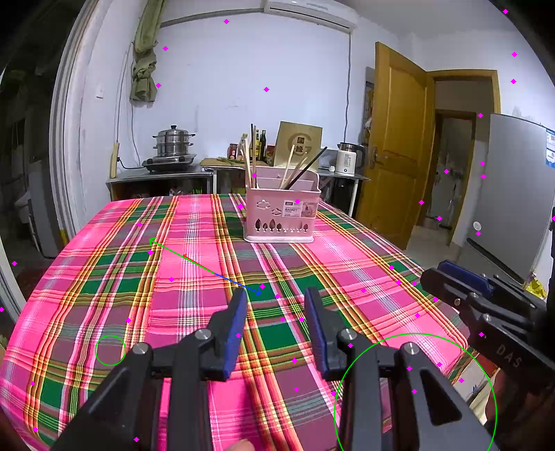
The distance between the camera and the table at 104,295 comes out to 229 millimetres.
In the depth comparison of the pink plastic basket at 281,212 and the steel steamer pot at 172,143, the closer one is the pink plastic basket.
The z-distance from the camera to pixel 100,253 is 316 millimetres.
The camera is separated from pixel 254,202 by 393 millimetres.
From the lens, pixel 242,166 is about 1243 millimetres away.
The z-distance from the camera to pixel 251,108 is 1476 millimetres.
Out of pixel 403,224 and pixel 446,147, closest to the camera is pixel 403,224.
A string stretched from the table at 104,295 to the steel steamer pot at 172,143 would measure 1271 millimetres.
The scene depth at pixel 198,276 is 305 millimetres.
